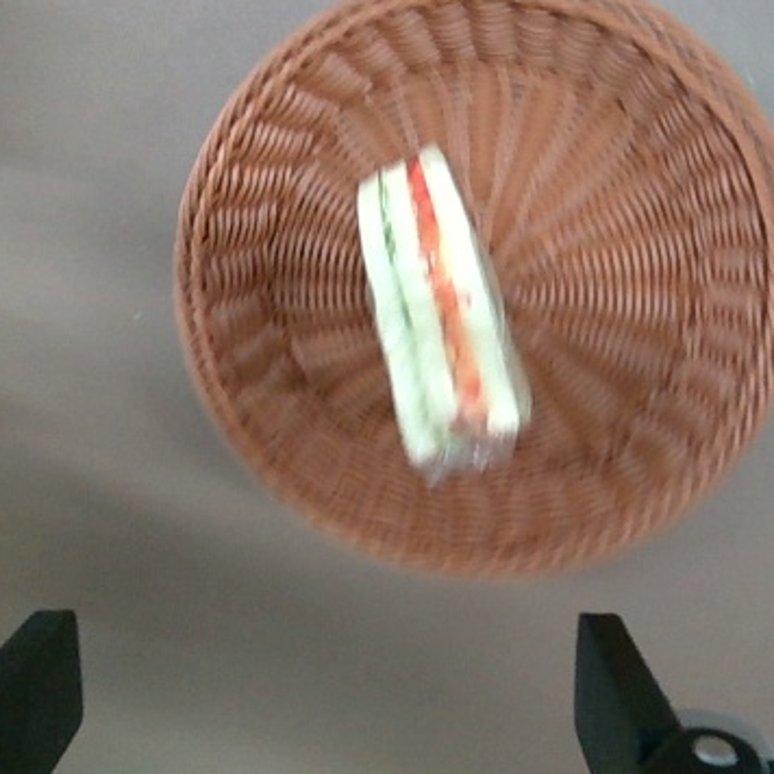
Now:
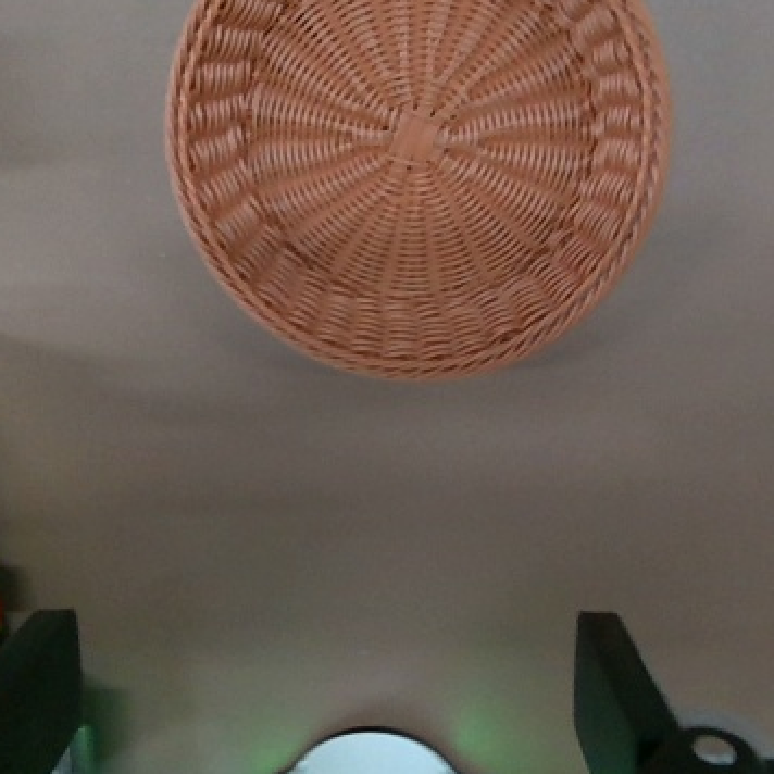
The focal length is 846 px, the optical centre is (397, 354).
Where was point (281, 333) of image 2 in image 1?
[248, 462]
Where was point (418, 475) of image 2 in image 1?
[353, 653]
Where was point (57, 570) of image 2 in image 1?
out of view
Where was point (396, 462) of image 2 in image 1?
[333, 631]
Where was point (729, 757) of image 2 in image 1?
on the gripper
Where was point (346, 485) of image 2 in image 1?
[265, 640]
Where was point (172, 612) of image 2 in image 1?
hidden
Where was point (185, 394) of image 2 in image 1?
[111, 481]
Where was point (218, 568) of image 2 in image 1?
[83, 686]
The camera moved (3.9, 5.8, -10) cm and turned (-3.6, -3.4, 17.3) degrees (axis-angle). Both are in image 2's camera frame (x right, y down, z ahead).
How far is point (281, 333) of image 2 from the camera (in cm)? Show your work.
Same point in image 1: (248, 462)
Lens distortion: small
Without the rotation = (248, 462) rotated by (3.6, 3.4, -17.3) degrees = (330, 440)
Disparity in y = 440 - 333 = 107 px
Pixels from centre = 440 - 354 = 86 px
Depth = (focal length * move down - pixels from centre * move ahead) / disparity = (846 * 5.8 - 86 * (-10)) / 107 = (4906.8 - (-860)) / 107 = 5766.8 / 107 = 53.9 cm
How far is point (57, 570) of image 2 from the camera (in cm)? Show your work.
Same point in image 1: out of view, so can't triangulate
Depth by eye: about 67.9 cm
